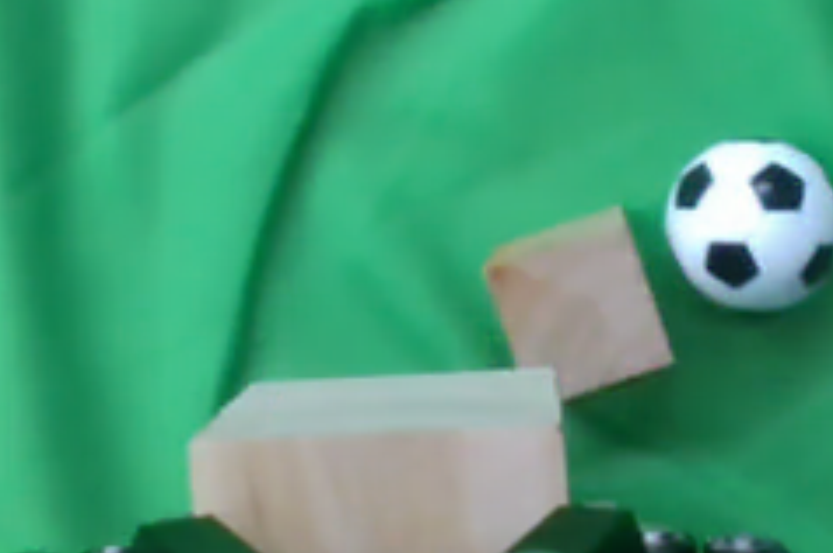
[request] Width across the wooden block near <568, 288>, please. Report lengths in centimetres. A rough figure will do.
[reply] 3 cm.
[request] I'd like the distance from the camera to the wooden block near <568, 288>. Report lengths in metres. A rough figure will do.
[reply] 0.33 m.
